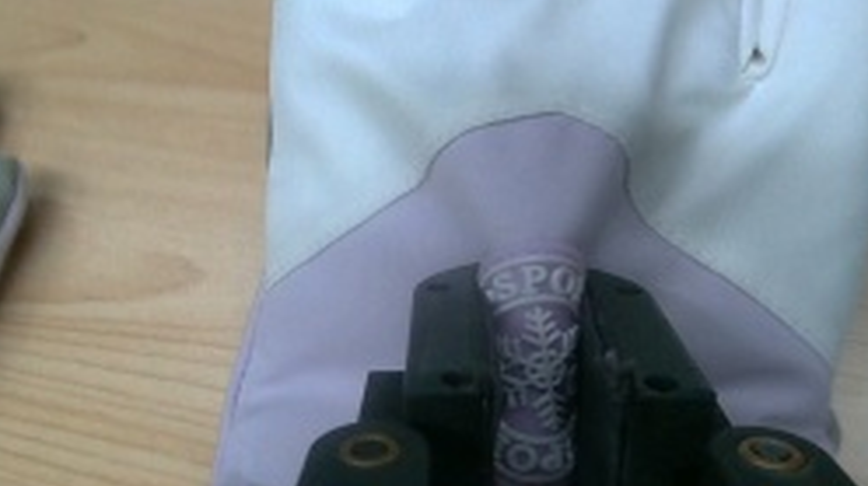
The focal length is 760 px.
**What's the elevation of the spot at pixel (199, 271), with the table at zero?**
around 0.0 cm

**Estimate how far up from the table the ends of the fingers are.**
around 3.9 cm

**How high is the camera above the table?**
around 14.4 cm

